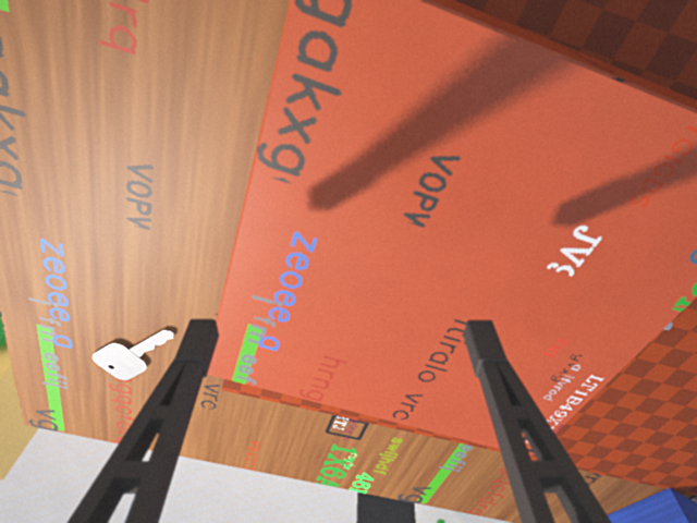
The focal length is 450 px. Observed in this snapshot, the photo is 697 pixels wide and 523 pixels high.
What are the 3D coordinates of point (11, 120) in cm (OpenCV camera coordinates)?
(-13.8, -5.8, 18.6)

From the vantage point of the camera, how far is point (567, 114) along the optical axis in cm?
11.9

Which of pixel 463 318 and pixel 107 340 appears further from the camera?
pixel 107 340

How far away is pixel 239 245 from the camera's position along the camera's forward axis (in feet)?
0.484

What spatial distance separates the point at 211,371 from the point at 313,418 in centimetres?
12.5

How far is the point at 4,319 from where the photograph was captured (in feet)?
0.828

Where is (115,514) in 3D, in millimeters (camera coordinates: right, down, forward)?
(-1213, 1321, 2366)

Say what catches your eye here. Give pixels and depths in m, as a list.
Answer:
- key [127,355]: 0.260 m
- box [453,216]: 0.138 m

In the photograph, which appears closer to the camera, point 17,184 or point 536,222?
point 536,222

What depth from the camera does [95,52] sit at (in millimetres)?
169

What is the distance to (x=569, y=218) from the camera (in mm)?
136

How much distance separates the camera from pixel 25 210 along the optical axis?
211mm

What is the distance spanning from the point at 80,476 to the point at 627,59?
8.749 ft

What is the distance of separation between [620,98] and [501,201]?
0.126 feet

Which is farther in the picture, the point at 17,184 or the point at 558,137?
the point at 17,184

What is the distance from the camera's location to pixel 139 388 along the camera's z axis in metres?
0.281

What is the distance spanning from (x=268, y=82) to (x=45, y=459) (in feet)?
8.360

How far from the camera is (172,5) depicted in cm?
15.9
